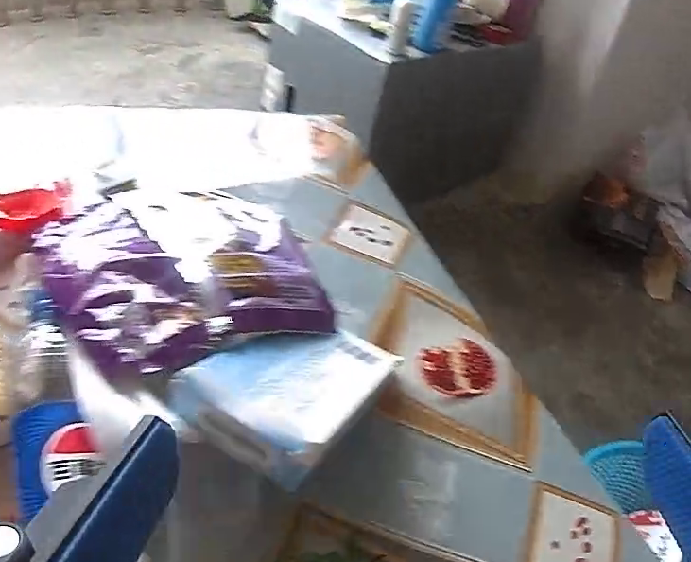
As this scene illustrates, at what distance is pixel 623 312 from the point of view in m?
1.209

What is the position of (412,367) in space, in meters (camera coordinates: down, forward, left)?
(0.062, 0.409, -0.047)

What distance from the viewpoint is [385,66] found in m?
0.982

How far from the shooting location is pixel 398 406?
0.382m

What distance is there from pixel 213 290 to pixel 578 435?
2.760 feet

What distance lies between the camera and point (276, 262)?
36.0 centimetres

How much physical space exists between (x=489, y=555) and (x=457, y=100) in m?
1.057

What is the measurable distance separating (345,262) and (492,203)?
1.033 meters

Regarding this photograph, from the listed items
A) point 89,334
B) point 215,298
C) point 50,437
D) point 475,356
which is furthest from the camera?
point 475,356

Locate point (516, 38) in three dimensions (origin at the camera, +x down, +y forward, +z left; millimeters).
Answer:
(-569, 1234, -391)

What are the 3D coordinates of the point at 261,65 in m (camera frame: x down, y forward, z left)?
(-0.695, 1.793, 0.286)

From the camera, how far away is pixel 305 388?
29.3cm

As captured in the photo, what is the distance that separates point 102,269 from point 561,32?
1372 mm

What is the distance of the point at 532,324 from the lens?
1.137m

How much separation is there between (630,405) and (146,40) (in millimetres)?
1851

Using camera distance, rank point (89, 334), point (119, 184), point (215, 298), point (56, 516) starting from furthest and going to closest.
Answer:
point (119, 184), point (215, 298), point (89, 334), point (56, 516)

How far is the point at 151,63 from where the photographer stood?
1.705 meters

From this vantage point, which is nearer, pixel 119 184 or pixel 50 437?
pixel 50 437

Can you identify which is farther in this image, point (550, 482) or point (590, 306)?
point (590, 306)

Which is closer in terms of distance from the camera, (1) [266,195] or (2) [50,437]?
(2) [50,437]

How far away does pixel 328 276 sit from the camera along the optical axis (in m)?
0.461

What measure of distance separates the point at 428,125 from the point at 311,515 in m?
1.005

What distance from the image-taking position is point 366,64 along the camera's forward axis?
101.0 centimetres
